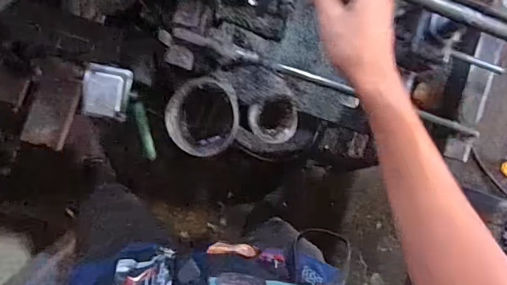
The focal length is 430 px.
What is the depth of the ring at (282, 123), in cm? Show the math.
Edge pixels: (247, 121), (298, 121)
True span ≈ 8.8 cm
Span in pixels = 298 − 247 = 51 px
Distance from the camera = focal length × true span / span in pixels = 430 × 8.8 / 51 = 74.2 cm
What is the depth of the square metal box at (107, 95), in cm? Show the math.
Edge pixels: (110, 66), (101, 118)
True span ≈ 8.8 cm
Span in pixels = √((110 − 101)² + (118 − 66)²) = 53 px
Distance from the camera = focal length × true span / span in pixels = 430 × 8.8 / 53 = 71.4 cm
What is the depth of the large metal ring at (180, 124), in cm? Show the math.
Edge pixels: (203, 76), (202, 157)
True span ≈ 13.6 cm
Span in pixels = √((203 − 202)² + (157 − 76)²) = 81 px
Distance from the camera = focal length × true span / span in pixels = 430 × 13.6 / 81 = 72.2 cm
